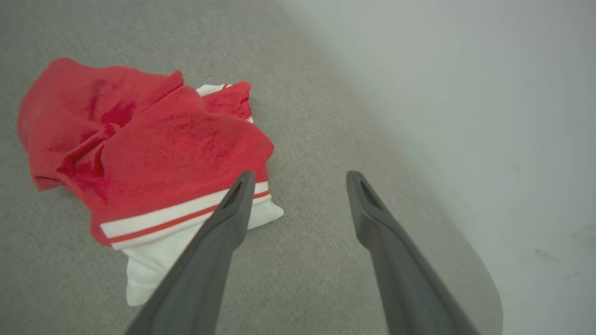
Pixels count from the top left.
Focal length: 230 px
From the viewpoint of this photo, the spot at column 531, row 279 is 49.1 cm away.
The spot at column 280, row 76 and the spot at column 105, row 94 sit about 20.4 cm from each other.
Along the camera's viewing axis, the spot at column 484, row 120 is 40.9 cm out.
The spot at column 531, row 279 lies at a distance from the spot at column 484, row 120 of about 39.7 cm.
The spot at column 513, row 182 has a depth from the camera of 42.6 cm.
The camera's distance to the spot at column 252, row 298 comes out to 20.8 cm.
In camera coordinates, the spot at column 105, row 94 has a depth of 16.6 cm.
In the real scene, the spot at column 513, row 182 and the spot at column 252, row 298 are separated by 51.3 cm, point to point.
